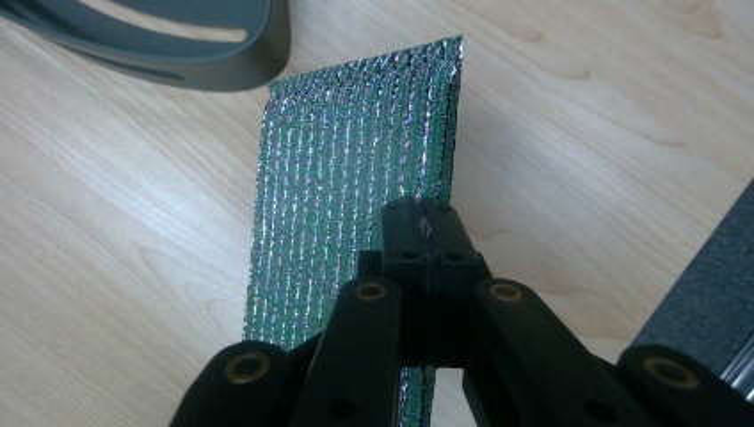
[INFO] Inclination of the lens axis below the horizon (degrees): 89
